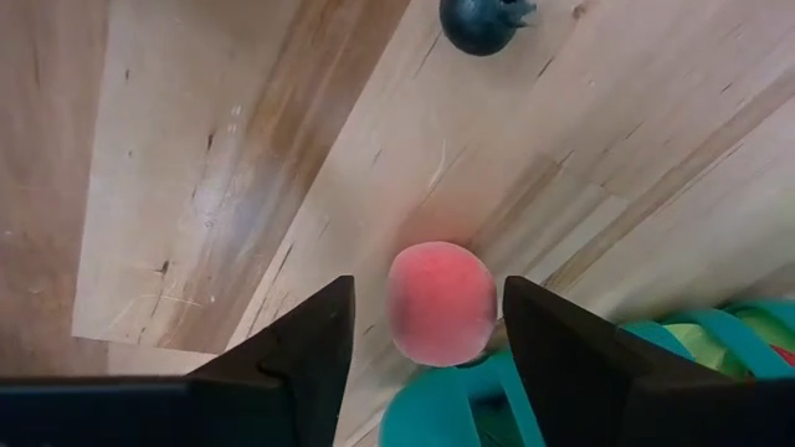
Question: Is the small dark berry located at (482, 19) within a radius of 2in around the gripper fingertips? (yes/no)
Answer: No.

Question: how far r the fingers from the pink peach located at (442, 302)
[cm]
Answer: 1.1cm.

